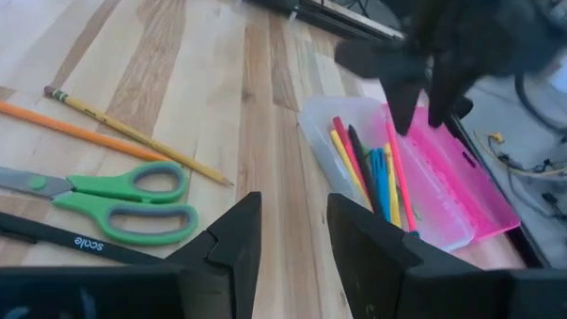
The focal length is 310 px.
Can you tell me whether the black pen located at <28, 231> is within 9 centimetres of the gripper's fingertips in a straight line?
A. Yes
B. No
B
Robot gripper question: is the green-handled scissors located at <102, 197> within 7.9 centimetres of the fingertips in a straight line?
A. Yes
B. No
B
